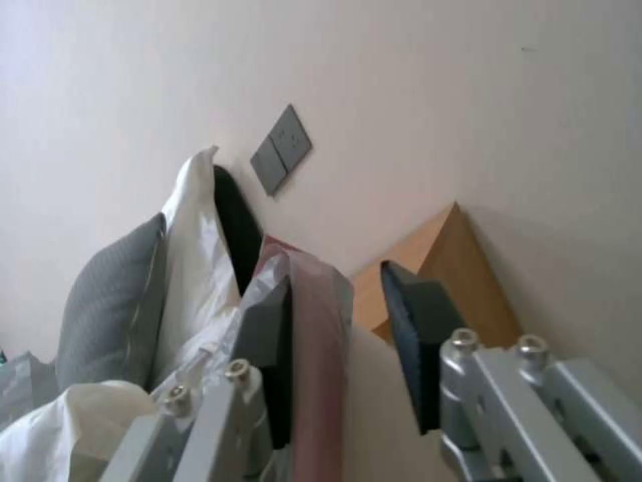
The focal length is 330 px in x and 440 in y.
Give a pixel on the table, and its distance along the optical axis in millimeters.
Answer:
(449, 268), 479 millimeters

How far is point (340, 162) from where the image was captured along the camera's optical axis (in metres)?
0.717

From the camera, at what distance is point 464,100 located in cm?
55.3

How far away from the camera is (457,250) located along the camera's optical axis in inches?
20.83

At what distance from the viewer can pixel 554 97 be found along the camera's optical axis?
486 millimetres

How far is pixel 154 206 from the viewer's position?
3.749 ft

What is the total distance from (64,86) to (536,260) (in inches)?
61.94

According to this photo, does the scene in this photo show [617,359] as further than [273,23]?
No

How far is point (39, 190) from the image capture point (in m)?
1.314

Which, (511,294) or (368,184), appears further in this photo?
(368,184)

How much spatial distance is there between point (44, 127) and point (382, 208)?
4.365 ft

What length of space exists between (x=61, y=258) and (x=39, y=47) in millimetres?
619

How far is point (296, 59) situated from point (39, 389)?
633 millimetres

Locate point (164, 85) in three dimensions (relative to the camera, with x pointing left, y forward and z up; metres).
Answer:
(0.464, 0.943, 0.346)

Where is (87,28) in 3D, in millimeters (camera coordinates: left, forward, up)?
(768, 1047, 526)

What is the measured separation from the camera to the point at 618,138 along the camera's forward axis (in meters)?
0.462

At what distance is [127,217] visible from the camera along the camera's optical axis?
1271mm
